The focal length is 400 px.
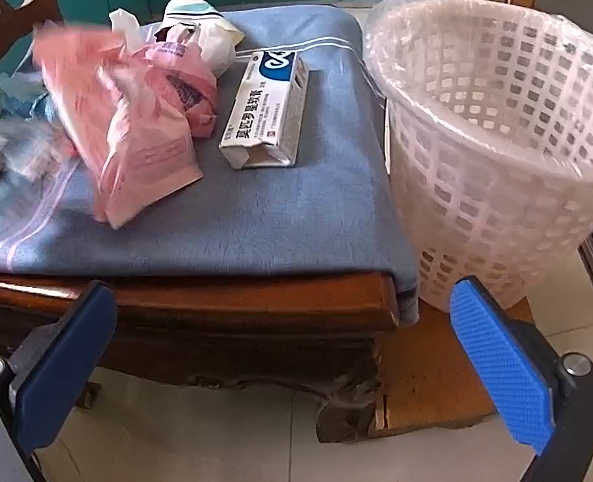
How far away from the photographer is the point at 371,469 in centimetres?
50.1

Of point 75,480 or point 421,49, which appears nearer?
point 421,49

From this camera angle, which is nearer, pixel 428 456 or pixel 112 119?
pixel 112 119

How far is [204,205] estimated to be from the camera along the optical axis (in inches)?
9.62

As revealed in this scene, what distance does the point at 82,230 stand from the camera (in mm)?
231

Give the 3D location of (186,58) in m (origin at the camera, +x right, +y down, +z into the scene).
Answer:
(-0.079, -0.128, 0.255)

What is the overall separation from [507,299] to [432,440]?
0.908ft

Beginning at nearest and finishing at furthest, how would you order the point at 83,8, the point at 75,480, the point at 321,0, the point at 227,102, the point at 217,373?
the point at 217,373 → the point at 227,102 → the point at 75,480 → the point at 83,8 → the point at 321,0

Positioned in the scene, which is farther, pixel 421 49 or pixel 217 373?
pixel 421 49

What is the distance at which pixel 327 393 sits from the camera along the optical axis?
295 mm

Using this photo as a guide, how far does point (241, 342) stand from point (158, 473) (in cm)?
42.9

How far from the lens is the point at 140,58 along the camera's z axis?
24.7 cm

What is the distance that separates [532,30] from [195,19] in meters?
0.373

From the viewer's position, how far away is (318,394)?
0.968 feet

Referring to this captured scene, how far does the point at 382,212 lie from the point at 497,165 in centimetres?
7.6

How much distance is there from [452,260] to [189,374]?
0.768 feet

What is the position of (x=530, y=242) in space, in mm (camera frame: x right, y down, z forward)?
(174, 8, 264)

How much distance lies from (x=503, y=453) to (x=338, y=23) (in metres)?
0.631

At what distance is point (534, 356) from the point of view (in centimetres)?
7.5

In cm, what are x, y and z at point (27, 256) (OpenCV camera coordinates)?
(-17.1, 1.7, 21.6)

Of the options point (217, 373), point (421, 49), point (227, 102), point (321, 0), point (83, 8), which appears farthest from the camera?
point (321, 0)

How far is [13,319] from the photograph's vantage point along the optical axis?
0.244 m

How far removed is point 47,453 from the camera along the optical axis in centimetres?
49.9
